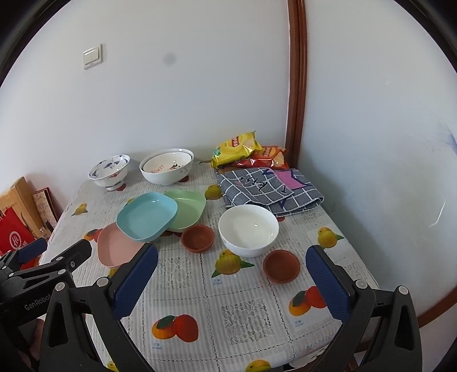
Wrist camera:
Of the brown dish at [281, 265] and the blue plate at [148, 216], which is a longer way from the camera? Reply in plain English. Between the brown dish at [281, 265] and the blue plate at [148, 216], the greater distance from the camera belongs to the blue plate.
Tell me if the white bowl at [248, 227] is wider than 7cm. yes
farther from camera: the green plate at [191, 202] or the white bowl at [248, 227]? Reply in plain English. Out of the green plate at [191, 202] and the white bowl at [248, 227], the one further from the camera is the green plate.
